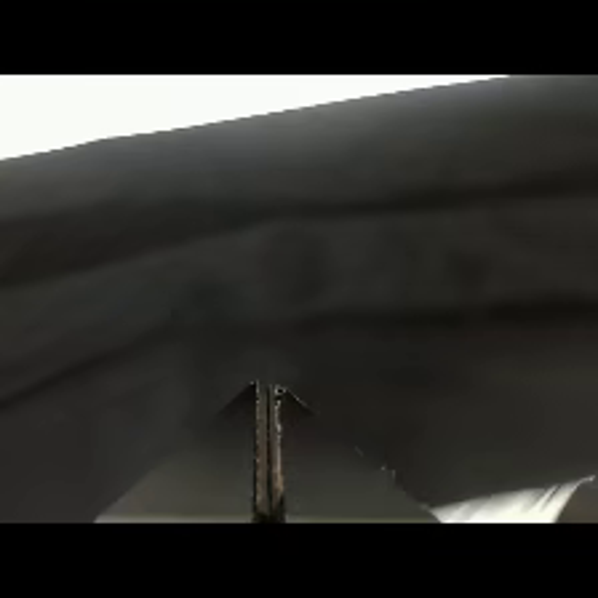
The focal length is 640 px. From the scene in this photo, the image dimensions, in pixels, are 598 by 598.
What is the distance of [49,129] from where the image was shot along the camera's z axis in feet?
0.76

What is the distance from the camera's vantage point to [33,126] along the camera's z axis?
22.7 cm
